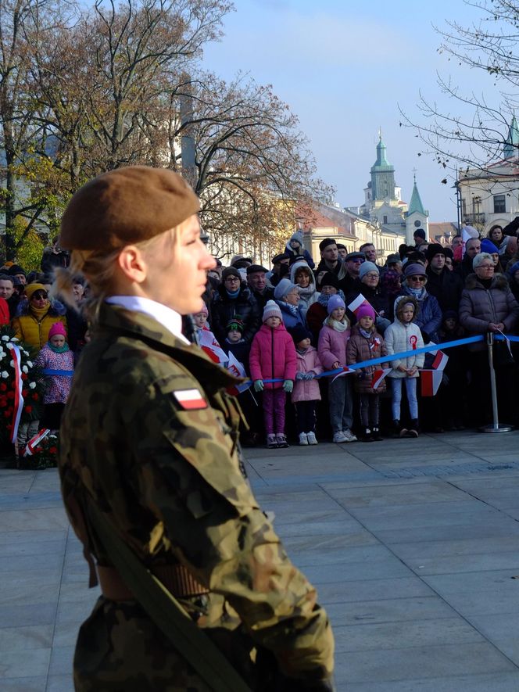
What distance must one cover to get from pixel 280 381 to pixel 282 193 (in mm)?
22490

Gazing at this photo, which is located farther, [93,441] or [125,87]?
[125,87]

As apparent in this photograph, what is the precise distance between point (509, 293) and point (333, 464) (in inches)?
145

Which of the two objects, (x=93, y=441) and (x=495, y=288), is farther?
(x=495, y=288)

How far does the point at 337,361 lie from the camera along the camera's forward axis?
12.2m

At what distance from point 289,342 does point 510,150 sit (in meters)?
6.56

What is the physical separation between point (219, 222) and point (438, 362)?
2381cm

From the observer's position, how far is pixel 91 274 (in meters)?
2.11

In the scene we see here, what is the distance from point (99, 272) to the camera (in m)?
2.09

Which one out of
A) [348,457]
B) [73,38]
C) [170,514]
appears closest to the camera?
[170,514]

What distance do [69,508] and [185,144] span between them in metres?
22.1

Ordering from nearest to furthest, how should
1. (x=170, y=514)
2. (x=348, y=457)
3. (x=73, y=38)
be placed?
(x=170, y=514) < (x=348, y=457) < (x=73, y=38)

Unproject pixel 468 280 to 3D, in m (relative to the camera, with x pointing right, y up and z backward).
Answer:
(2.62, 0.82, -12.62)

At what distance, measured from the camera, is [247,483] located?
193 cm

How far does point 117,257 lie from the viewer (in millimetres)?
2059

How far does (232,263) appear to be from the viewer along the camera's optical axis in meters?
16.0

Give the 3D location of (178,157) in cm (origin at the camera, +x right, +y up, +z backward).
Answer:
(-299, 697, -3722)

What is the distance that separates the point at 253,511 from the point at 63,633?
3830 mm

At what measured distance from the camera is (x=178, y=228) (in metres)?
2.12

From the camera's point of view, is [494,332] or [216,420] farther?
[494,332]

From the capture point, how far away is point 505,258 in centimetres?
1448

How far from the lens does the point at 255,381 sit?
11.9 m

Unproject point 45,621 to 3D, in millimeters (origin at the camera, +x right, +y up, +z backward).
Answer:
(-1187, -1528, -5586)
